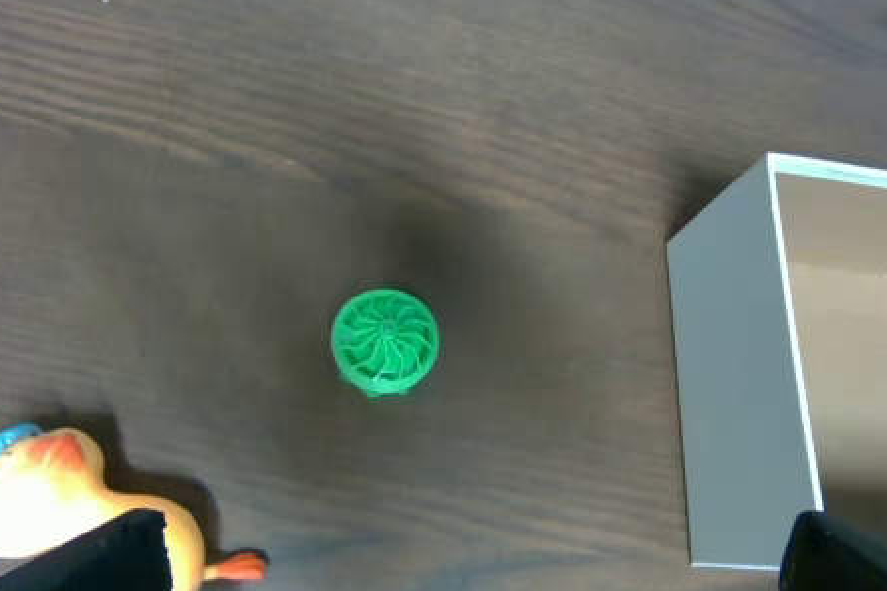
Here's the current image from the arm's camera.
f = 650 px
Looking at this photo, which side of the green round toy at x=385, y=344 holds the yellow duck toy at x=56, y=506, left or right?
left
Would pushing the yellow duck toy at x=56, y=506 away from the green round toy at x=385, y=344 send it rightward in this image?
no
